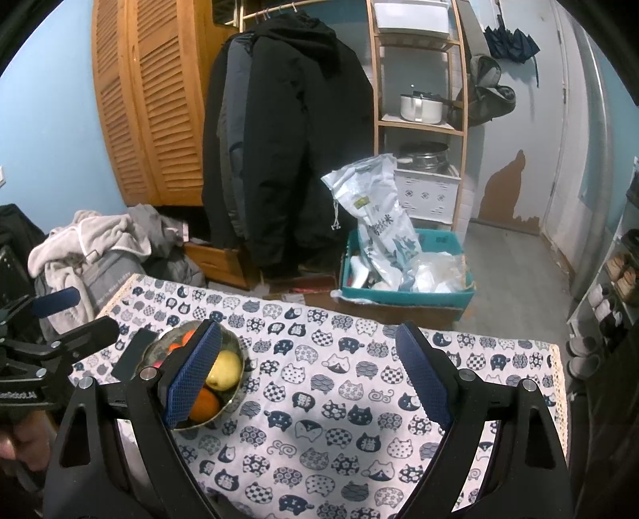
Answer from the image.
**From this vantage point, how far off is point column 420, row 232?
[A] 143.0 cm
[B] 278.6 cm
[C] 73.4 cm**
[C] 73.4 cm

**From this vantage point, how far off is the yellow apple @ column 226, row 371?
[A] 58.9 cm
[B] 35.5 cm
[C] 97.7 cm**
[B] 35.5 cm

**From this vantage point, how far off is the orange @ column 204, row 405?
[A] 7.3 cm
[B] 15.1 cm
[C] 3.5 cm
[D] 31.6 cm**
[D] 31.6 cm

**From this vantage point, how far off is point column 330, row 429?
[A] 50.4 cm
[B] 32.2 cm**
[B] 32.2 cm

